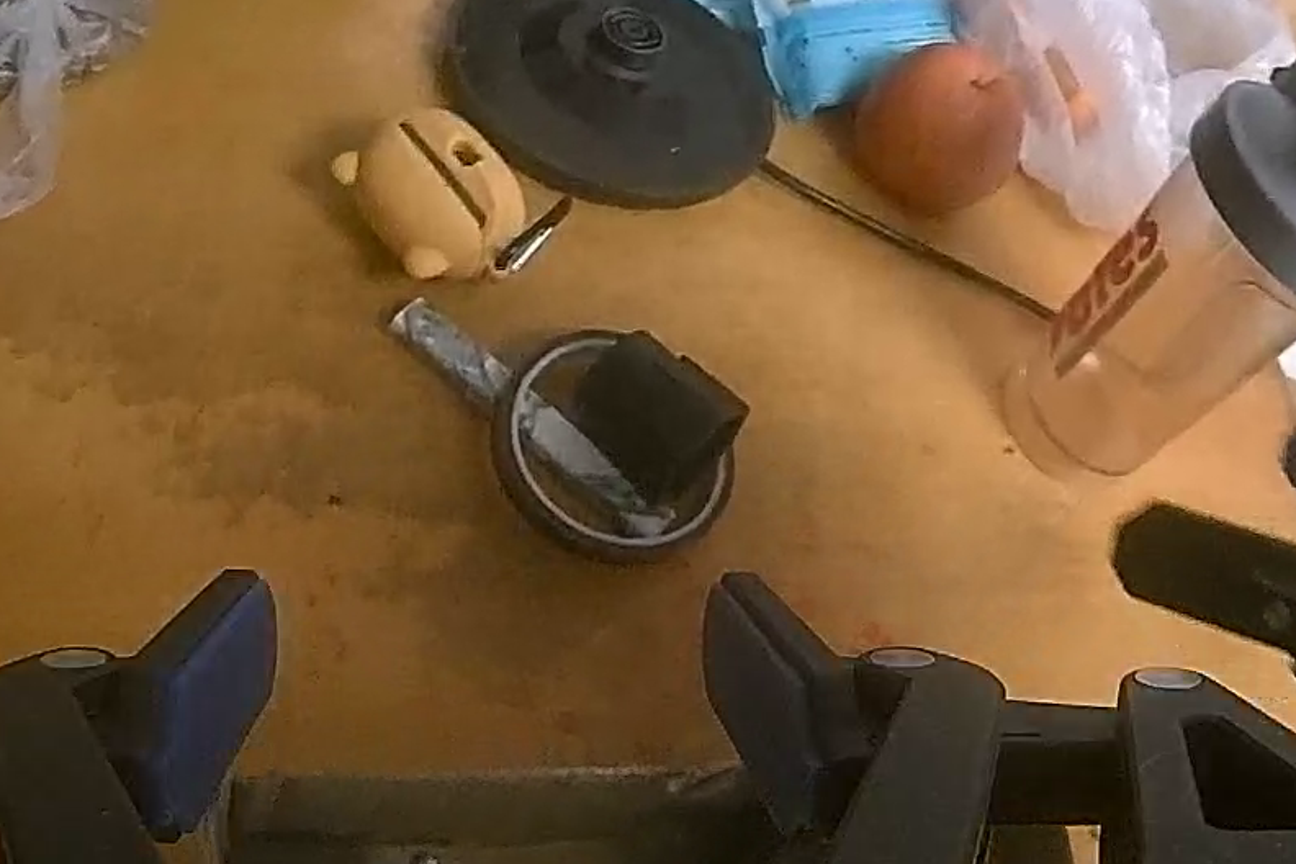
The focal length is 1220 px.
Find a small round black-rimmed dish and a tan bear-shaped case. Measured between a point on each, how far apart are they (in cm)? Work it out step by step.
Small round black-rimmed dish: pixel (614, 463), depth ~ 41.6 cm
Tan bear-shaped case: pixel (426, 190), depth ~ 43.0 cm
Offset across the image ~ 11.6 cm
Depth offset = 43.0 - 41.6 = 1.4 cm
Distance = sqrt(offset across the image**2 + depth offset**2) = sqrt(11.6**2 + 1.4**2) = 11.7 cm
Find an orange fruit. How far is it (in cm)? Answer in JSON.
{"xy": [938, 128], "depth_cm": 51.5}
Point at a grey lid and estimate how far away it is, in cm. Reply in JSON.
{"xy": [1291, 192], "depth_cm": 34.2}
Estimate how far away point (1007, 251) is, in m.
0.552
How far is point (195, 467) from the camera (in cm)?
38.7
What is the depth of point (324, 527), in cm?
38.7
